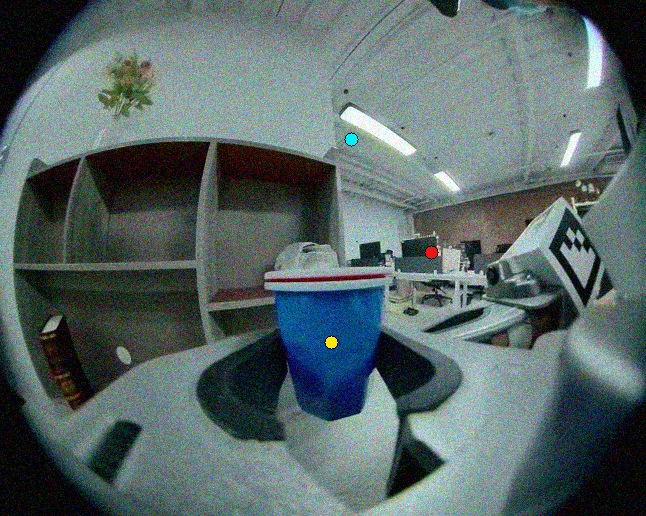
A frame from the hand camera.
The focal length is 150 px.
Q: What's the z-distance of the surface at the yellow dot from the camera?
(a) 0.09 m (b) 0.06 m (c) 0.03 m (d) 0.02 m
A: (b) 0.06 m
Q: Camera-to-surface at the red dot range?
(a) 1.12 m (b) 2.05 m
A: (b) 2.05 m
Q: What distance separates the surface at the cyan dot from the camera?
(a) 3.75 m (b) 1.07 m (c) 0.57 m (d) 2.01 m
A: (d) 2.01 m
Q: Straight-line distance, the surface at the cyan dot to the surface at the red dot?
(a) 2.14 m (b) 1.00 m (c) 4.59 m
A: (a) 2.14 m
